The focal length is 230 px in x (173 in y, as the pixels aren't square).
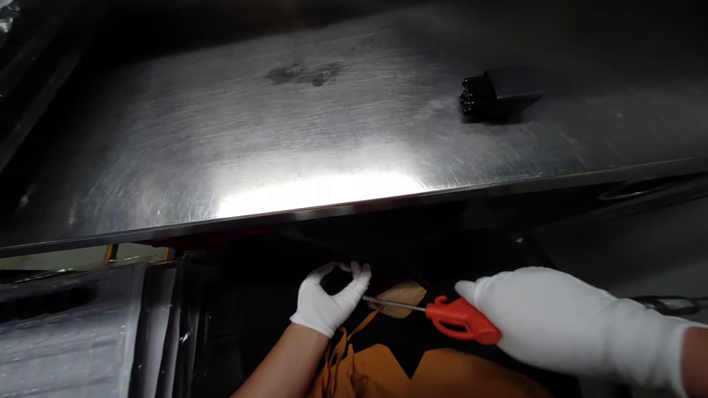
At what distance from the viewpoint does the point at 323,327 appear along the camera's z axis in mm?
285

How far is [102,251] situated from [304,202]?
158.7 centimetres

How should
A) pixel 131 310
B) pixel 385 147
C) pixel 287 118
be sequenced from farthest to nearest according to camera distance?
pixel 131 310, pixel 287 118, pixel 385 147

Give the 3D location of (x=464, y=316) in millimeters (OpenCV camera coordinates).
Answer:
(104, 149, 216)

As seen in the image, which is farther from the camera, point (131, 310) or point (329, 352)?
point (131, 310)

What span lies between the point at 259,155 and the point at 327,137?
0.230 ft

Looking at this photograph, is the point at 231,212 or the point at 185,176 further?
the point at 185,176

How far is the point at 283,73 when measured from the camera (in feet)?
0.940

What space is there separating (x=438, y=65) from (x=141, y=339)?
0.688 m

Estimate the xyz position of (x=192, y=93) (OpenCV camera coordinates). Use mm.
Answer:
(-201, -173, 282)

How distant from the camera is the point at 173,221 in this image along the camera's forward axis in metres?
0.193

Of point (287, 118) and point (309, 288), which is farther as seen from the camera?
point (309, 288)

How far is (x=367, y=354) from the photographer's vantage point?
10.30 inches

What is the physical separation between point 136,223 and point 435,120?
0.990 ft

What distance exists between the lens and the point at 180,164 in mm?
223

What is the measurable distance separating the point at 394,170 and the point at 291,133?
0.378 feet

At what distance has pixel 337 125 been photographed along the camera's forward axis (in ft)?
0.760

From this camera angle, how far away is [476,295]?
216 millimetres

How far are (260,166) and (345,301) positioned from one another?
10.80 inches

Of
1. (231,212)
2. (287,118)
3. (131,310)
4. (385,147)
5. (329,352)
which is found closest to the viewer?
(231,212)

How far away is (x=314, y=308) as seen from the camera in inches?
11.70

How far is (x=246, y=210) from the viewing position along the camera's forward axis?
192 mm

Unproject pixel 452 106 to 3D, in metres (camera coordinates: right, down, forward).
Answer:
(0.093, -0.116, 0.231)
